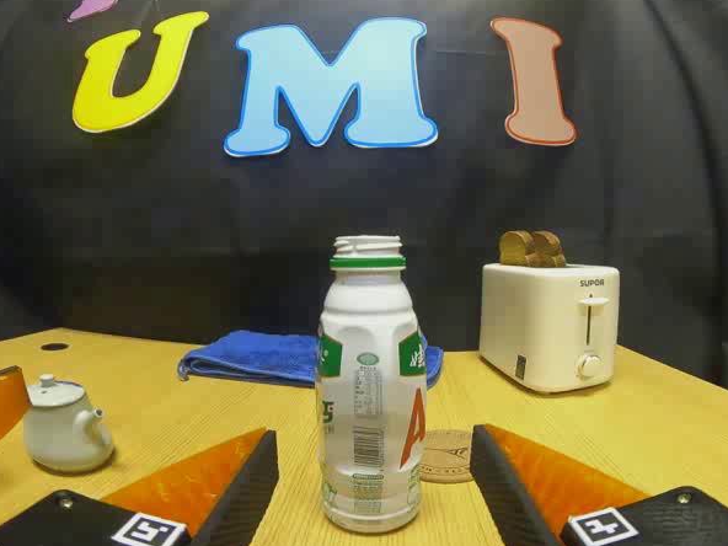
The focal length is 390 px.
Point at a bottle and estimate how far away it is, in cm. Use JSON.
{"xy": [370, 391], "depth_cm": 17.2}
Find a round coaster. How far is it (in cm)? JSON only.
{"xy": [448, 454], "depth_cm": 28.2}
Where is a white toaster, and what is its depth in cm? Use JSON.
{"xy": [551, 325], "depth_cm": 38.9}
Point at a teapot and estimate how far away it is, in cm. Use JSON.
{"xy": [65, 424], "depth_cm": 18.7}
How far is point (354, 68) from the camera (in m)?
0.578
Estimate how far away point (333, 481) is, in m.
0.185
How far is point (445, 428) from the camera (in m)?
0.343
